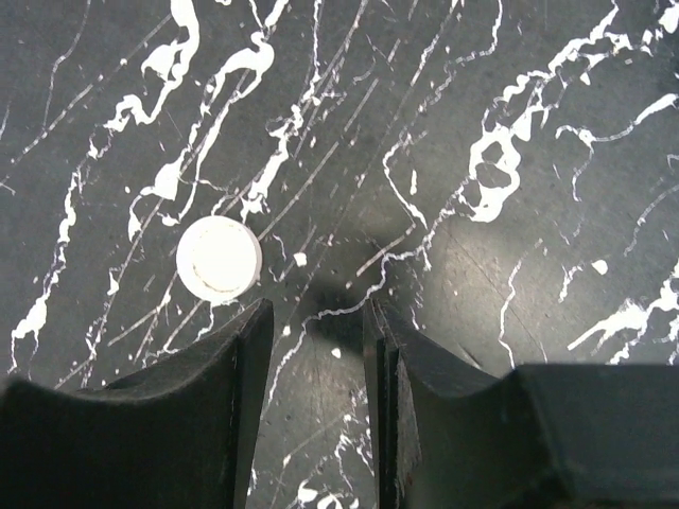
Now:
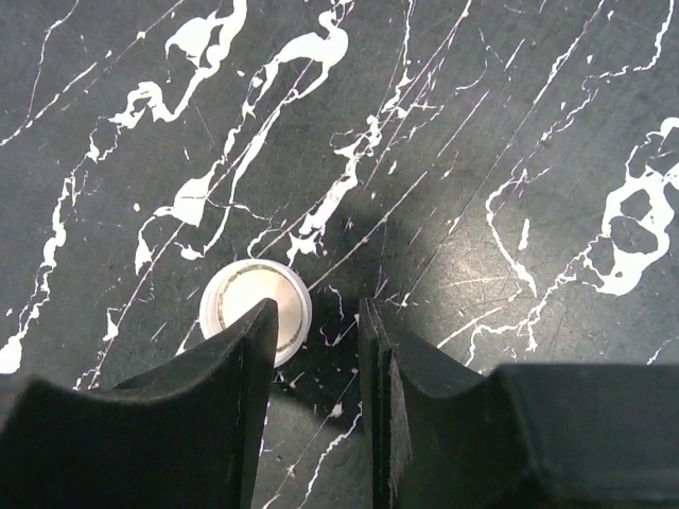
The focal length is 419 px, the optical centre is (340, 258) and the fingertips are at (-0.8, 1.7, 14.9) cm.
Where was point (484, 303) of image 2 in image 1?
[389, 237]
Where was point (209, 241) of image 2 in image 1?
[182, 209]
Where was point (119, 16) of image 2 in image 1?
[106, 49]
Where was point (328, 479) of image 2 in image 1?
[286, 389]
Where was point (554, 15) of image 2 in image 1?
[419, 20]
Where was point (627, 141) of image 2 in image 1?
[481, 106]
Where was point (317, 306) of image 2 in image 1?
[265, 252]
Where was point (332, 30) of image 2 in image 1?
[261, 45]
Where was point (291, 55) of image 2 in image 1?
[233, 67]
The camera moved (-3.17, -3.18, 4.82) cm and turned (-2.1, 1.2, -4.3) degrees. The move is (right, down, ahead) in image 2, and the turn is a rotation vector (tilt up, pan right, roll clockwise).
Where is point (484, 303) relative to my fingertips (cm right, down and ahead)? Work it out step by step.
Match in image 1: (389, 237)
Lens distortion: small
With the camera's turn undone = (389, 237) rotated by (2.1, -1.2, 4.3) degrees = (382, 225)
Shift in x = 382 - 484 = -102 px
Pixels from centre = 382 - 340 = 42 px
Depth = (focal length * move right - pixels from centre * move ahead) / shift = (419 * (-3.17) - 42 * 4.82) / (-102) = (-1328.23 - 202.44) / (-102) = -1530.67 / (-102) = 15.0 cm
Right of the camera = (x - centre x) * depth / focal length = (484 - 340) * 15.0 / 419 = 5.2 cm
Down from the camera = (y - centre y) * depth / focal length = (303 - 258) * 15.0 / 419 = 1.6 cm
From the fingertips = (right, down, depth) - fingertips = (5.2, 1.6, 15.0) - (-0.8, 1.7, 14.9) = (6.0, -0.1, 0.1) cm
Between the fingers? no
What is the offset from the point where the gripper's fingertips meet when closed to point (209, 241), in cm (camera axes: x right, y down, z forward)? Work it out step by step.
Match in image 1: (182, 209)
Lens distortion: small
With the camera's turn undone = (182, 209) rotated by (2.1, -1.2, 4.3) degrees = (176, 181)
Shift in y = 181 - 241 = -60 px
Pixels from centre = 181 - 258 = -77 px
Depth = (focal length * move down - pixels from centre * move ahead) / shift = (419 * (-3.18) - (-77) * 4.82) / (-60) = (-1332.42 - (-371.14)) / (-60) = -961.28 / (-60) = 16.0 cm
Right of the camera = (x - centre x) * depth / focal length = (209 - 340) * 16.0 / 419 = -5.0 cm
Down from the camera = (y - centre y) * depth / focal length = (241 - 258) * 16.0 / 419 = -0.6 cm
From the fingertips = (right, down, depth) - fingertips = (-5.0, -0.6, 16.0) - (-0.8, 1.7, 14.9) = (-4.2, -2.3, 1.1) cm
Between the fingers? no
